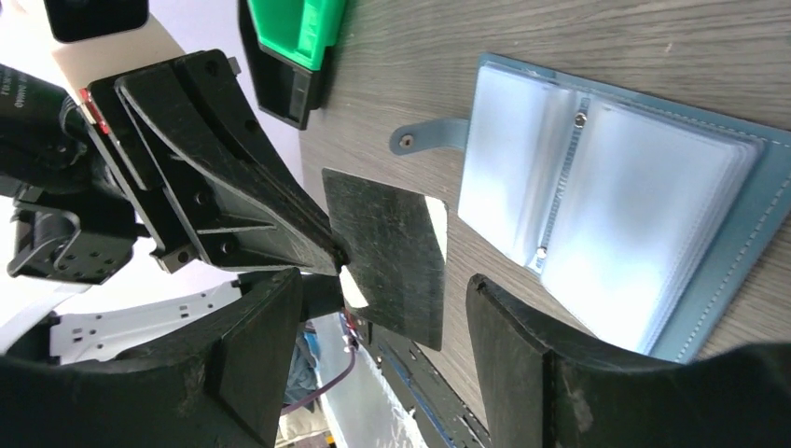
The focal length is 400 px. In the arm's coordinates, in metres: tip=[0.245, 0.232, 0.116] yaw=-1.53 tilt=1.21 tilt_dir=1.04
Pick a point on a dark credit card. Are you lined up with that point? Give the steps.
Dark credit card: pixel (392, 252)
Spot straight below the gripper: (425, 269)
Gap right in the image ~ -0.012 m
Gap up in the image ~ 0.004 m
Image right, in the arm's axes = (cos(yaw), sin(yaw)) = (cos(-1.53), sin(-1.53)) = (0.041, -0.999)
Image up, in the arm's axes = (-sin(yaw), cos(yaw)) = (0.999, 0.041)
Move = gap right * image right + gap up * image up = -0.012 * (0.041, -0.999) + 0.004 * (0.999, 0.041) = (0.004, 0.012) m
Target = tip + move = (0.245, 0.232) + (0.004, 0.012) = (0.249, 0.244) m
Distance to move = sqrt(0.004**2 + 0.012**2) = 0.013 m
Lined up (within 0.02 m)? 0.013 < 0.02, so yes
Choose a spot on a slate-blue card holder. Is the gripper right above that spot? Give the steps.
Slate-blue card holder: pixel (635, 234)
Spot straight below the gripper: (425, 269)
Gap right in the image ~ 0.030 m
Gap up in the image ~ 0.013 m
Image right, in the arm's axes = (cos(yaw), sin(yaw)) = (cos(-1.53), sin(-1.53)) = (0.041, -0.999)
Image up, in the arm's axes = (-sin(yaw), cos(yaw)) = (0.999, 0.041)
Move = gap right * image right + gap up * image up = 0.030 * (0.041, -0.999) + 0.013 * (0.999, 0.041) = (0.014, -0.029) m
Target = tip + move = (0.245, 0.232) + (0.014, -0.029) = (0.259, 0.203) m
Distance to move = sqrt(0.014**2 + (-0.029)**2) = 0.032 m
Lined up (within 0.02 m)? 0.032 >= 0.02, so no
